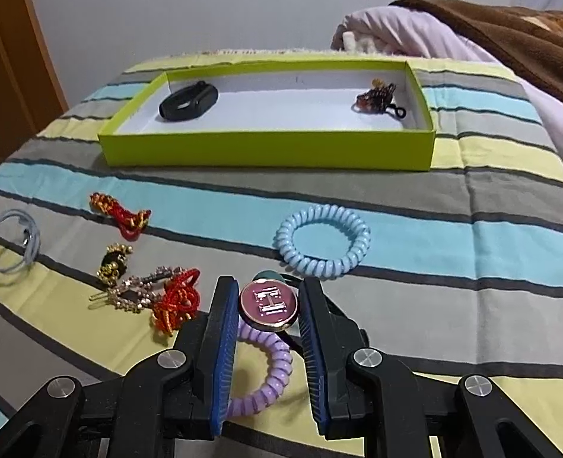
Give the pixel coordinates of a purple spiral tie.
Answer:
[261,378]

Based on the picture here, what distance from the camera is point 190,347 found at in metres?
0.084

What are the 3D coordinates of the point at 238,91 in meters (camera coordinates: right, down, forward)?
(-0.047, -0.152, 0.386)

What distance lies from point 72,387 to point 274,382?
10.6 centimetres

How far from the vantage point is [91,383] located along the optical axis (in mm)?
159

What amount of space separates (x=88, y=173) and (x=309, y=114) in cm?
21.6

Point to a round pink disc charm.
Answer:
(269, 302)

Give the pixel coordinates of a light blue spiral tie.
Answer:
(323, 241)

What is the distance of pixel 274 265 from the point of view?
8.24 inches

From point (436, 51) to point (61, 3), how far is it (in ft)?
4.228

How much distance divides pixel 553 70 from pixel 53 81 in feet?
4.083

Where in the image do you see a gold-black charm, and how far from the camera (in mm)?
(114, 261), 209 mm

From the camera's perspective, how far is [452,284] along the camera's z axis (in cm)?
18.3

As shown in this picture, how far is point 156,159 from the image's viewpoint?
28.8 centimetres

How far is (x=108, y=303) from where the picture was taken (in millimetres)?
199

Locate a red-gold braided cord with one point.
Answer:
[120,214]

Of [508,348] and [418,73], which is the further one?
[418,73]

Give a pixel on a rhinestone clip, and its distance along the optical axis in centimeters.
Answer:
(134, 293), 20.2 centimeters

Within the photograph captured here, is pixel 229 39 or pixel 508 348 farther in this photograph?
pixel 229 39

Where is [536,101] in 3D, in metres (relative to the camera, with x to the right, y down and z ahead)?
(0.345, -0.161, 0.381)

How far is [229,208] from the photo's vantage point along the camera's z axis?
0.814 feet

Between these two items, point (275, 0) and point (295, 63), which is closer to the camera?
point (295, 63)

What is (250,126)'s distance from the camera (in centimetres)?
32.5
